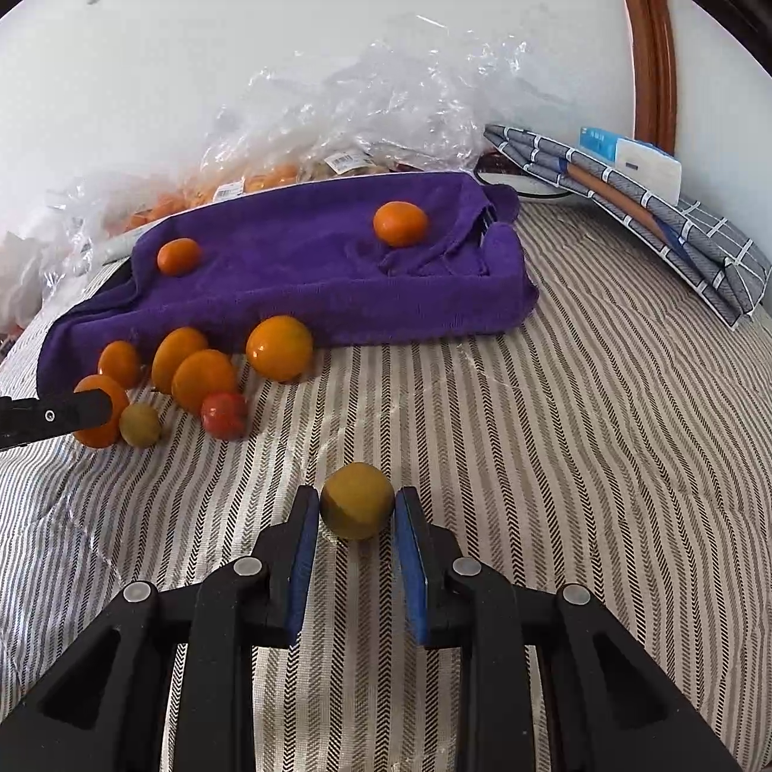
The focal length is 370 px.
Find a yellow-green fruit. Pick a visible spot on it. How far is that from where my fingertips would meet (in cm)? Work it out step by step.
Where the fingertips would meet: at (358, 505), depth ≈ 12.9 cm
Yellow-green fruit: at (357, 500), depth ≈ 11.3 cm
Forward = object depth − fingertip depth = 11.3 − 12.9 = -1.6 cm
Right of the fingertips ≈ -0.1 cm
Down from the fingertips ≈ -0.6 cm
Total distance = √(forward² + right² + down²) = √((-1.6)² + (-0.1)² + (-0.6)²) = 1.7 cm
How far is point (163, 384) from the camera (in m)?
0.187
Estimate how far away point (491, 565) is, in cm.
11.6
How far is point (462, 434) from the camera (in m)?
0.153
